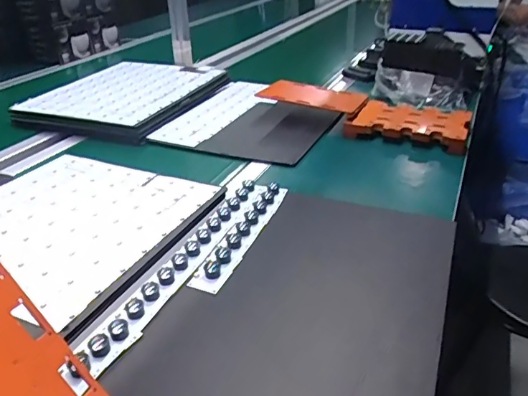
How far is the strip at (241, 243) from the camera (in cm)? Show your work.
Edge pixels: (279, 187), (200, 290)
Actual size ≈ 19.3 cm
Size in pixels = √((279 - 200)² + (290 - 187)²) = 130 px
Focal length ≈ 490 px
Depth = focal length · actual size / size in pixels = 490 · 19.3 / 130 = 72.7 cm
